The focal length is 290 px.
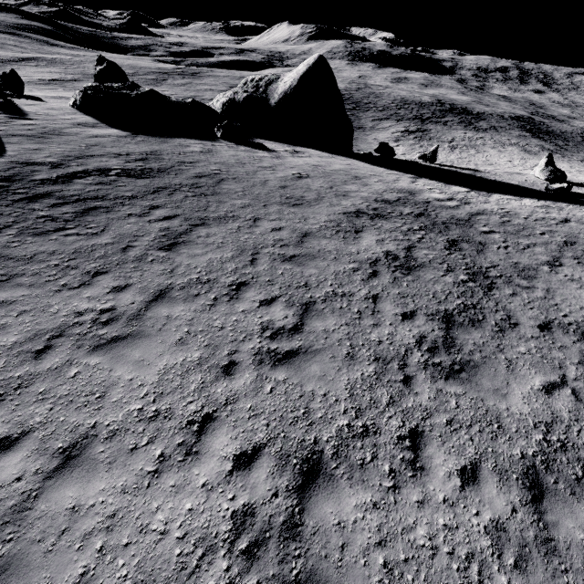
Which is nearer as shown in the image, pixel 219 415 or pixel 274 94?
pixel 219 415

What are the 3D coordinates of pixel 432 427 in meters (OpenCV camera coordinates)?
(2.88, 2.79, 6.01)

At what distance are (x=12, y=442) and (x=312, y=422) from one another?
5323mm

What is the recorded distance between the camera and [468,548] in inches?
180

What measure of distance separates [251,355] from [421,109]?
243 feet

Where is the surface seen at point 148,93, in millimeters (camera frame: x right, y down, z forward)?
(-11028, -15229, 22406)

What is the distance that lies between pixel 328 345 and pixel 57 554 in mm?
5845

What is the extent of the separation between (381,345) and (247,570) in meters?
5.20

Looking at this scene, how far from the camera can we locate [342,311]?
835 centimetres

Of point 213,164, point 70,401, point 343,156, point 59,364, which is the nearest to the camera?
point 70,401

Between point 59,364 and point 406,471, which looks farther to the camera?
point 59,364

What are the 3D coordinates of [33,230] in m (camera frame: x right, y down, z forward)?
(-8.58, -2.04, 9.69)

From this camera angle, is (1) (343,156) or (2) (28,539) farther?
(1) (343,156)

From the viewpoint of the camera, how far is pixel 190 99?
947 inches

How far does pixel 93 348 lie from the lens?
665 centimetres

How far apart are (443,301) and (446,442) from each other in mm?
4580

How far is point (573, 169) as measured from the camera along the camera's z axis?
3731cm

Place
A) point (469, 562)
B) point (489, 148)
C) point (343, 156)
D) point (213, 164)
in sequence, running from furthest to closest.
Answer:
point (489, 148), point (343, 156), point (213, 164), point (469, 562)

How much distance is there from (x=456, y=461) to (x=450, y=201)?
566 inches

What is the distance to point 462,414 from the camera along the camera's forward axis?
630 cm

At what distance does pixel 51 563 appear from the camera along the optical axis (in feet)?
13.1

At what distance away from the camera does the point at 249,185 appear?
14.2 metres

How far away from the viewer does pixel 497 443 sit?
5.88 m
